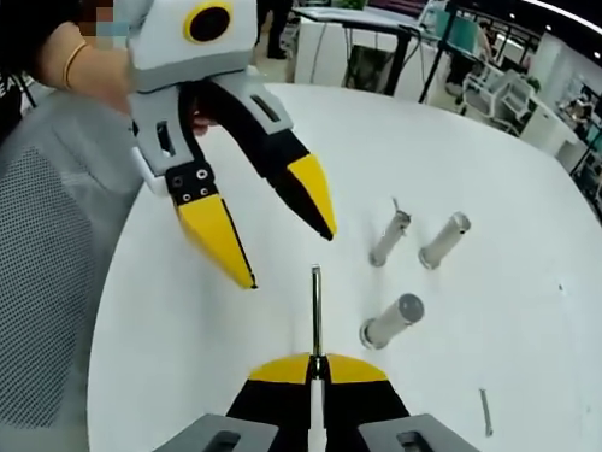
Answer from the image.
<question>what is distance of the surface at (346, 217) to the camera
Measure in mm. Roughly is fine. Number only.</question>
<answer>261</answer>
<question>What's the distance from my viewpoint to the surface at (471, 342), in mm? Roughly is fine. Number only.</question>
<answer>182</answer>
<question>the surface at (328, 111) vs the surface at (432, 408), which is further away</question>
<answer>surface at (328, 111)</answer>
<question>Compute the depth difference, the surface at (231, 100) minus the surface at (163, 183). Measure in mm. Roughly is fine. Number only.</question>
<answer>32</answer>
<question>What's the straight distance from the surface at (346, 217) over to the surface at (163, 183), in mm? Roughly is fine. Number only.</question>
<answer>190</answer>
